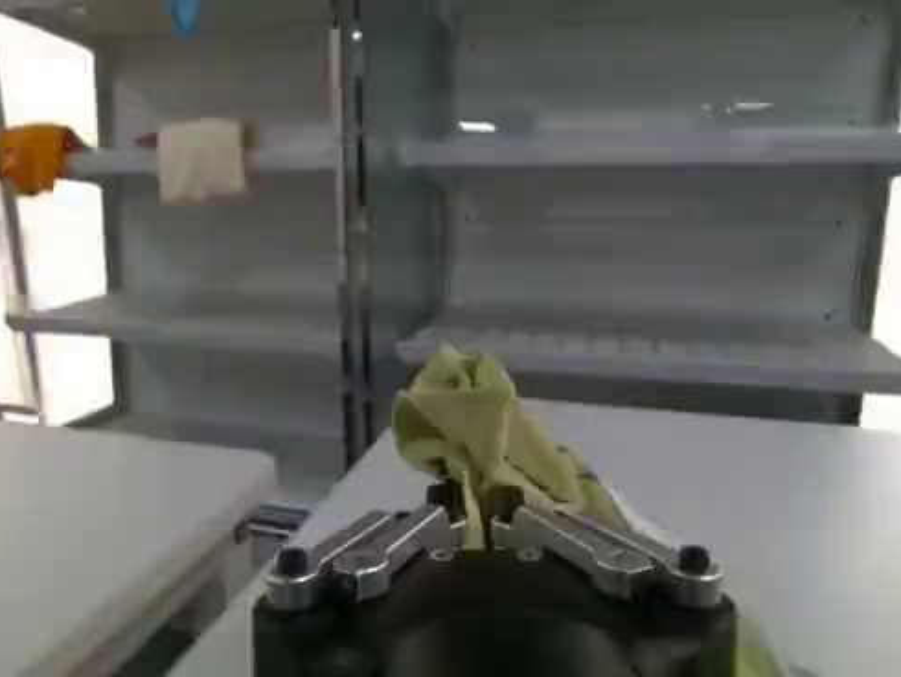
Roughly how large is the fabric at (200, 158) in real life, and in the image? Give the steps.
Real size: about 15.0 cm
Opposite edges: (199, 120), (203, 199)
Size in the image = sqrt((203 - 199)^2 + (199 - 120)^2) = 79 px
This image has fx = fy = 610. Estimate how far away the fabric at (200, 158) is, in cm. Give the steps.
Distance = focal length * real size / size in the image = 610 * 15.0 / 79 = 115.8 cm
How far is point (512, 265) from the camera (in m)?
1.42
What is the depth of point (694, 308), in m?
1.34
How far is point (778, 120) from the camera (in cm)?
125.6
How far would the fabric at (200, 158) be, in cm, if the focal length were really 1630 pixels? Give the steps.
Distance = focal length * real size / size in the image = 1630 * 15.0 / 79 = 309.5 cm
